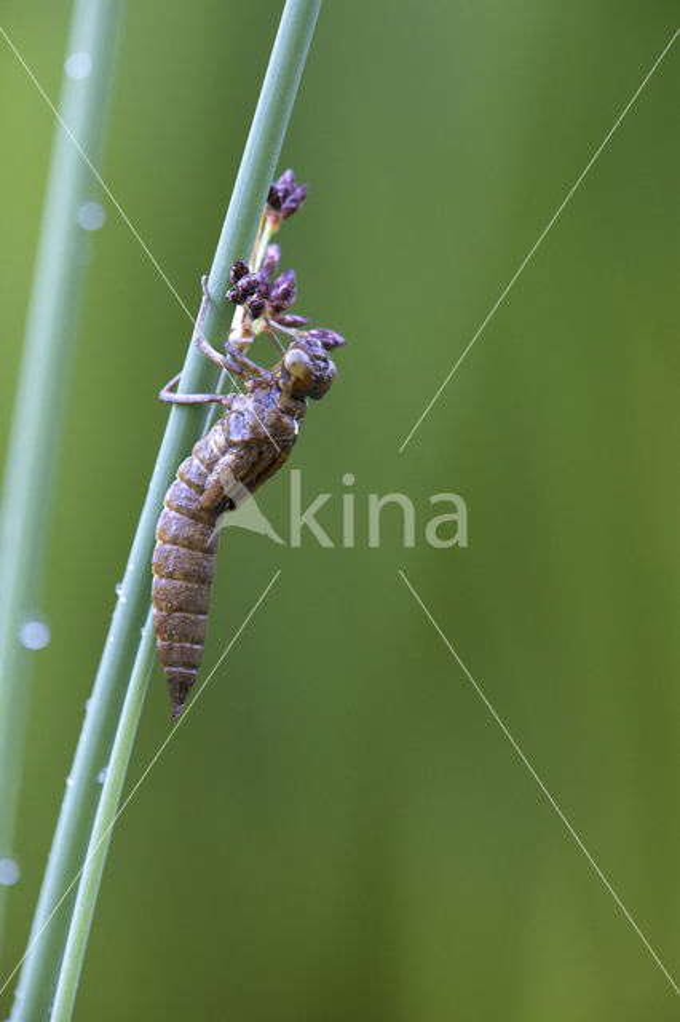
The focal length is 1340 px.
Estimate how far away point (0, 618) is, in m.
0.113
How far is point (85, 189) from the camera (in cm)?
11.4
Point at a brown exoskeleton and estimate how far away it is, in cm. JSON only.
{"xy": [230, 462], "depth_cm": 12.6}
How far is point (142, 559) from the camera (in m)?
0.115
